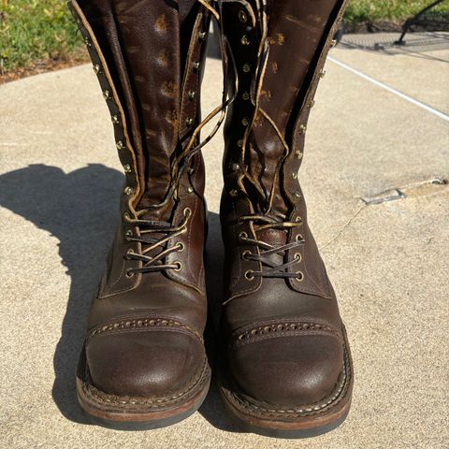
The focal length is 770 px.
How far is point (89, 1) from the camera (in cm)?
63.6
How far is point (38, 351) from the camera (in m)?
0.743
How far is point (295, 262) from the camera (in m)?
0.710
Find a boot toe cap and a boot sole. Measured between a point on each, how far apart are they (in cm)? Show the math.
Boot toe cap: at (144, 363), depth ≈ 63.4 cm
Boot sole: at (289, 421), depth ≈ 62.4 cm
Difference in the image plane ≈ 12.7 cm
Depth difference = 63.4 - 62.4 = 1.0 cm
Straight-line distance = √(difference in the image plane² + depth difference²) = √(12.7² + 1.0²) = 12.7 cm
